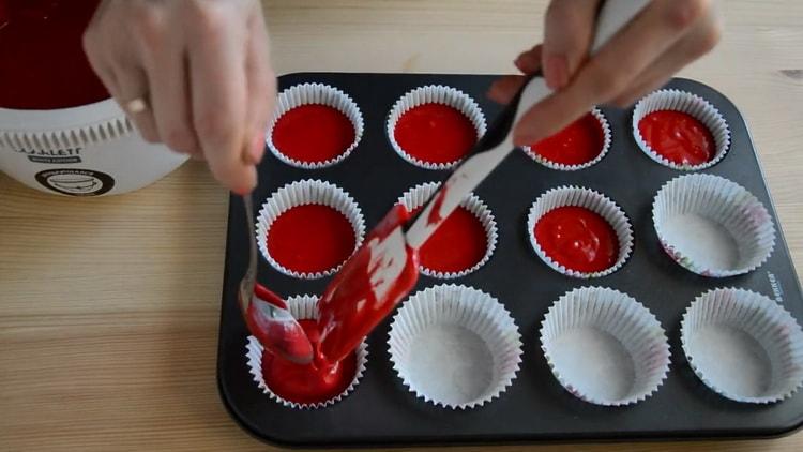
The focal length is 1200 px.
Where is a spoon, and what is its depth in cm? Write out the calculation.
Pixel: (269, 310)
Edge pixels: (243, 196), (292, 361)
Apparent size = sqrt((292 - 243)^2 + (361 - 196)^2) = 172 px
Actual size: about 8.9 cm
Distance = focal length * actual size / apparent size = 1200 * 8.9 / 172 = 62.1 cm
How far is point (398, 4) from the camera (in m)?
0.821
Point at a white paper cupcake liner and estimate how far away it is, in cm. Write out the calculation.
Pixel: (455, 346)
Edge pixels: (393, 322), (517, 371)
Apparent size = sqrt((517 - 393)^2 + (371 - 322)^2) = 133 px
Actual size: about 7.5 cm
Distance = focal length * actual size / apparent size = 1200 * 7.5 / 133 = 67.7 cm
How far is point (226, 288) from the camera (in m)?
0.666
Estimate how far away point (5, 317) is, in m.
0.665
